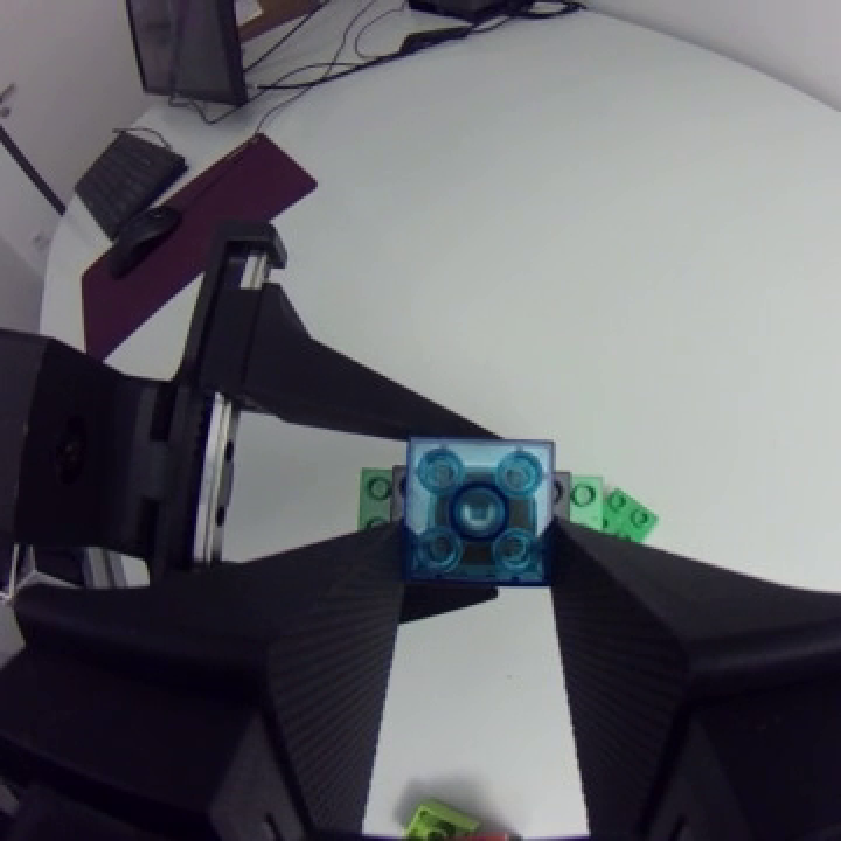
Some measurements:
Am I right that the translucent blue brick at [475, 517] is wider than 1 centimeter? Yes
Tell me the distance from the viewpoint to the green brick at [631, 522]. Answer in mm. The green brick at [631, 522] appears at a camera distance of 281 millimeters.
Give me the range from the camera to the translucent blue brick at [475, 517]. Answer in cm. Looking through the camera, the translucent blue brick at [475, 517] is about 10.7 centimeters away.
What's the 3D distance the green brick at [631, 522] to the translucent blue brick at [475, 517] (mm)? The distance separating the green brick at [631, 522] and the translucent blue brick at [475, 517] is roughly 197 millimeters.
